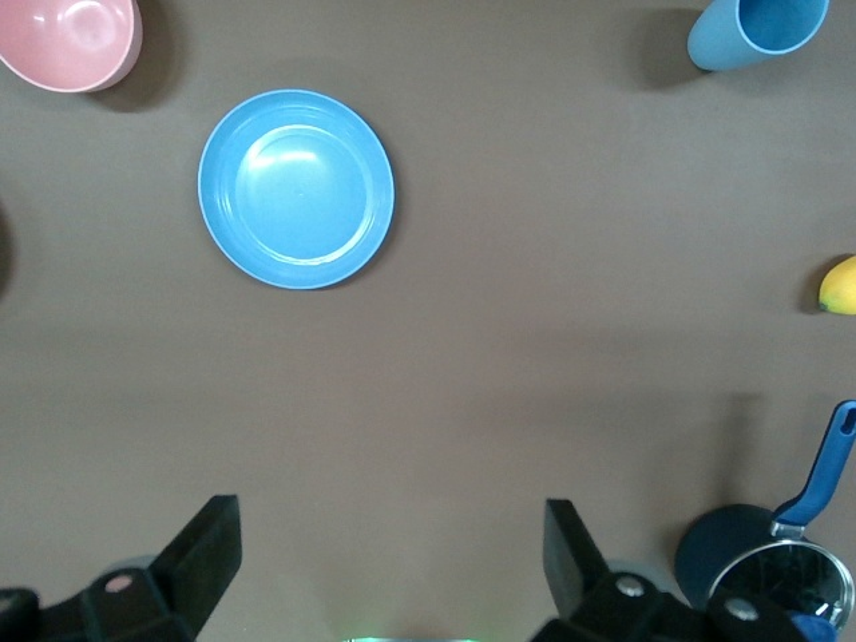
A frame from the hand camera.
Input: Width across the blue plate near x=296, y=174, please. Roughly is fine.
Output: 20 centimetres
